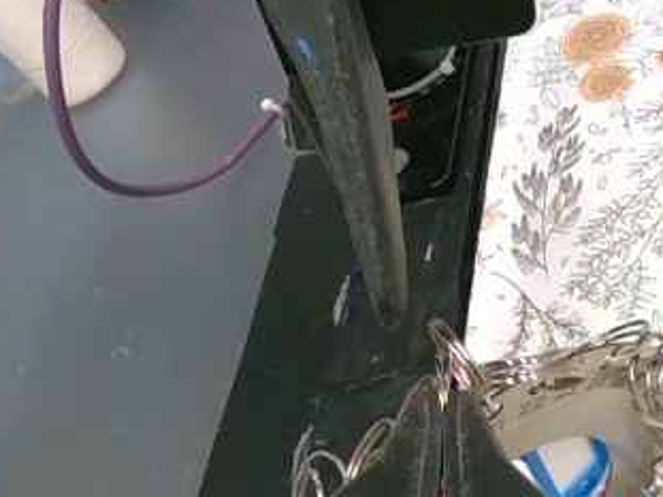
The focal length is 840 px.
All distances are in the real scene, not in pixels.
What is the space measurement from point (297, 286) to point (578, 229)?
0.510 ft

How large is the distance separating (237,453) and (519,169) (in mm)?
199

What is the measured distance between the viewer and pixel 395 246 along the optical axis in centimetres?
15.2

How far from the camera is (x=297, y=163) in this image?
1.746 ft

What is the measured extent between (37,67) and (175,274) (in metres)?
0.287

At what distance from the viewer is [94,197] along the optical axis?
634mm

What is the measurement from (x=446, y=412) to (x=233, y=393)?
12.30 inches

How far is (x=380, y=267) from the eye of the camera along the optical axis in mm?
149

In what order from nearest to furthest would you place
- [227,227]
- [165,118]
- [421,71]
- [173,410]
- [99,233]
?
[173,410] < [421,71] < [227,227] < [99,233] < [165,118]

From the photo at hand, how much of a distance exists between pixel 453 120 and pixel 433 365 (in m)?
0.158

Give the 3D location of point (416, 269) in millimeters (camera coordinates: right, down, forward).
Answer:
(44, 11, 425)

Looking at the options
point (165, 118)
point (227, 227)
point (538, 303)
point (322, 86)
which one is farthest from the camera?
point (165, 118)

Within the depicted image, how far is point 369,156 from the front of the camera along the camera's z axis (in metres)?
0.149

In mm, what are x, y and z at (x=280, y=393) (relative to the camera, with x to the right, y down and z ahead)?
(-24, 71, 414)

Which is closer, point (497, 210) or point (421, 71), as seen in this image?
point (497, 210)

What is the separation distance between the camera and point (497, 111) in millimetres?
465

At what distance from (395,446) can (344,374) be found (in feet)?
0.959

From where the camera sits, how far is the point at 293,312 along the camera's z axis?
1.466 feet

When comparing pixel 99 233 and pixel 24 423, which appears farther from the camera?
pixel 99 233

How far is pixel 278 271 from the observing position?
475mm

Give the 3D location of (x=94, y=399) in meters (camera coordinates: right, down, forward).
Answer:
(-0.131, 0.086, 0.488)

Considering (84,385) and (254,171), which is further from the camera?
(254,171)

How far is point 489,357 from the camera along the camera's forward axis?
363 mm
